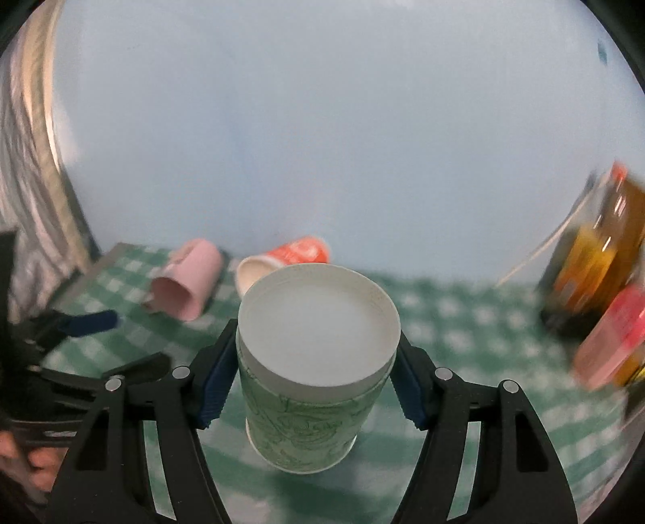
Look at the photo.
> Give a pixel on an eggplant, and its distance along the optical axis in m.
The camera can't see the eggplant from here.
> Measure the straight-line distance from the checked tablecloth located at [464, 351] to the surface at [295, 96]. Report lengths in m. Answer in a sentence.
As the crow flies, the checked tablecloth located at [464, 351] to the surface at [295, 96] is 0.362 meters.
> Is there a green leaf-patterned paper cup in view? Yes or no?
Yes
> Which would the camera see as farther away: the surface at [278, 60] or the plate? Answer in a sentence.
I can't tell, because I don't see any plate.
